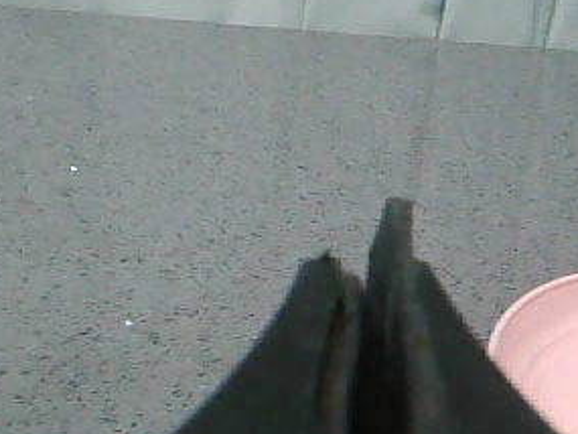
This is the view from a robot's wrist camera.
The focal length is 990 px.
camera proximity the spot at pixel (282,211) vs the spot at pixel (252,37):
The spot at pixel (282,211).
camera proximity the spot at pixel (187,428) vs the spot at pixel (457,147):
The spot at pixel (187,428).
camera proximity the spot at pixel (280,274) vs the spot at pixel (333,295):
The spot at pixel (333,295).
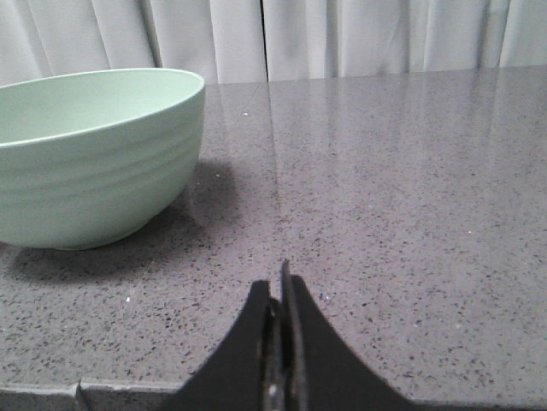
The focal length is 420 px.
camera proximity the spot at pixel (147,62) vs the spot at pixel (544,188):
The spot at pixel (544,188).
camera proximity the spot at pixel (42,204) vs the spot at pixel (491,32):
The spot at pixel (42,204).
camera proximity the spot at pixel (409,398) vs the spot at pixel (105,360):
The spot at pixel (409,398).
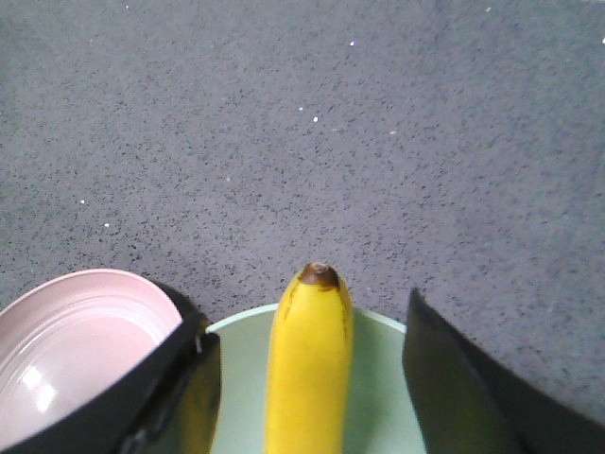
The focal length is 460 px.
camera proximity the spot at pixel (499,149) vs the spot at pixel (237,342):
The spot at pixel (237,342).
camera proximity the spot at pixel (303,223) vs the spot at pixel (38,216):
The spot at pixel (303,223).
camera proximity the spot at pixel (107,279) vs the spot at pixel (296,338):
The spot at pixel (296,338).
